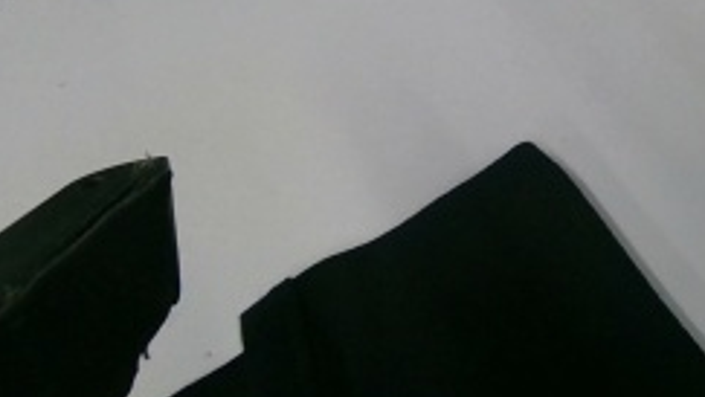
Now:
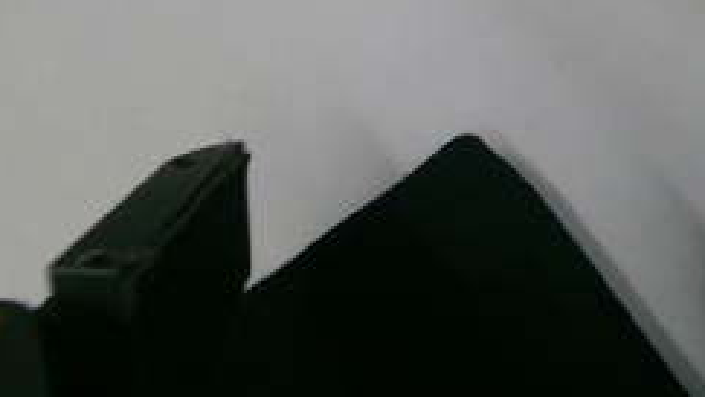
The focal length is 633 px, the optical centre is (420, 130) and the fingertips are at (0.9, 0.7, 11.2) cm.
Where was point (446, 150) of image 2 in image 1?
[508, 155]
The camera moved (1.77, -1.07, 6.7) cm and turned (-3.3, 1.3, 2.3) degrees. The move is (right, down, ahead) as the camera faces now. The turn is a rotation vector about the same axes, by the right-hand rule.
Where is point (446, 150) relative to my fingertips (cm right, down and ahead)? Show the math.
In image 1: (508, 155)
Lens distortion: small
Without the rotation = (508, 155) rotated by (3.3, -1.3, -2.3) degrees = (494, 115)
Parallax in x = 494 - 446 = 48 px
Pixels from centre = 494 - 420 = 74 px
Depth = (focal length * move right - pixels from centre * move ahead) / parallax = (633 * 1.77 - 74 * 6.7) / 48 = (1120.41 - 495.8) / 48 = 624.61 / 48 = 13.0 cm
Right of the camera = (x - centre x) * depth / focal length = (446 - 420) * 13.0 / 633 = 0.5 cm
Down from the camera = (y - centre y) * depth / focal length = (150 - 130) * 13.0 / 633 = 0.4 cm
From the fingertips = (right, down, depth) - fingertips = (0.5, 0.4, 13.0) - (0.9, 0.7, 11.2) = (-0.4, -0.3, 1.8) cm
Between the fingers? no
